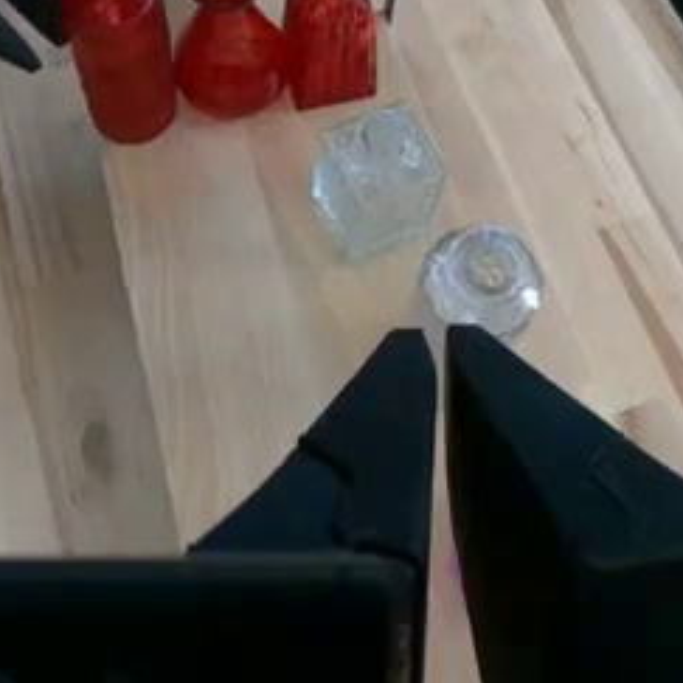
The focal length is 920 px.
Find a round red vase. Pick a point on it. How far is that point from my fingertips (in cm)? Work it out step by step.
Where the fingertips would meet: pixel (437, 364), depth: about 10.9 cm
Round red vase: pixel (234, 49), depth: about 50.5 cm
Forward = object depth - fingertip depth = 50.5 - 10.9 = 39.6 cm
Right of the fingertips: about -7.3 cm
Down from the fingertips: about -10.6 cm
Distance = sqrt(forward^2 + right^2 + down^2) = sqrt(39.6^2 + (-7.3)^2 + (-10.6)^2) = 41.6 cm
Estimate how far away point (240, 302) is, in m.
0.506
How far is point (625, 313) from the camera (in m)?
0.567
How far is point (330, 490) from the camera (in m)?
0.066
